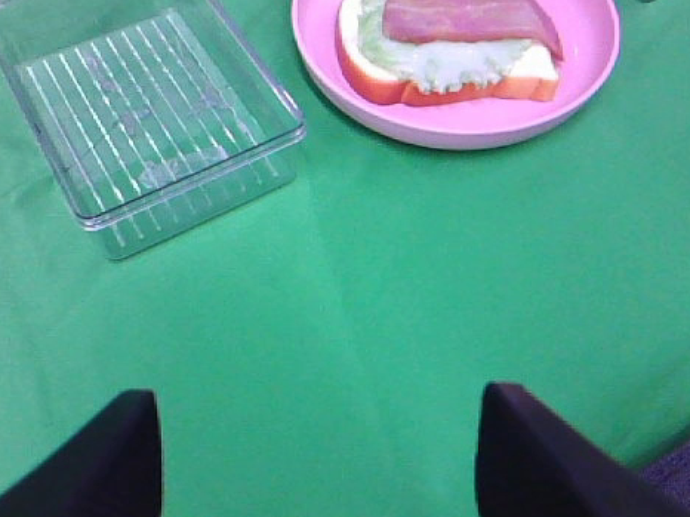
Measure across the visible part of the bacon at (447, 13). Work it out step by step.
True size ~ 11.0 cm
Endpoints: (385, 7), (553, 24)
Size in pixels = sqrt((553 - 385)**2 + (24 - 7)**2) = 169 px
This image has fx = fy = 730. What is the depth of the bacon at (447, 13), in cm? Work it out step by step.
Depth = focal length * true size / size in pixels = 730 * 11.0 / 169 = 47.5 cm
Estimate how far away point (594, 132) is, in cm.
46.6
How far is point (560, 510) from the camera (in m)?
0.088
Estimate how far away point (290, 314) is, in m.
0.397
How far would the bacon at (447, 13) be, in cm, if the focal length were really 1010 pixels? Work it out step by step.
Depth = focal length * true size / size in pixels = 1010 * 11.0 / 169 = 65.7 cm
